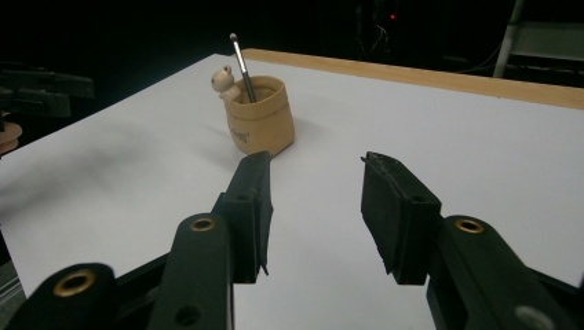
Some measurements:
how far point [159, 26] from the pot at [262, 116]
~69.9 centimeters
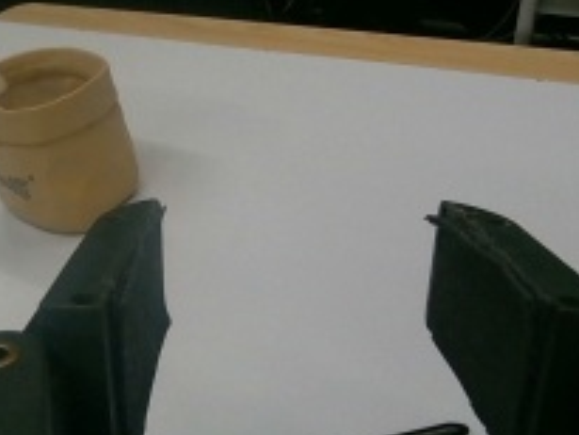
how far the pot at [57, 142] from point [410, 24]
~160.1 centimeters
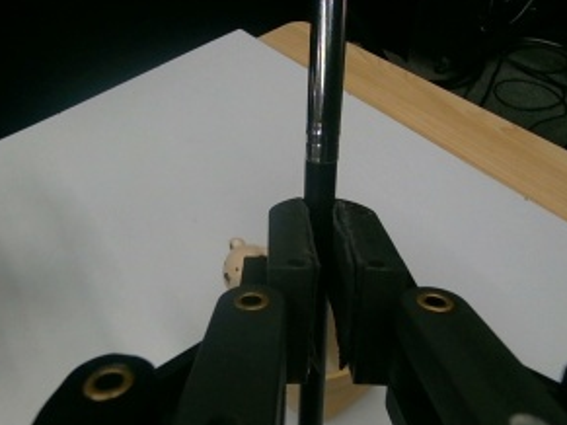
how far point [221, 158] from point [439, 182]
~19.5 centimeters
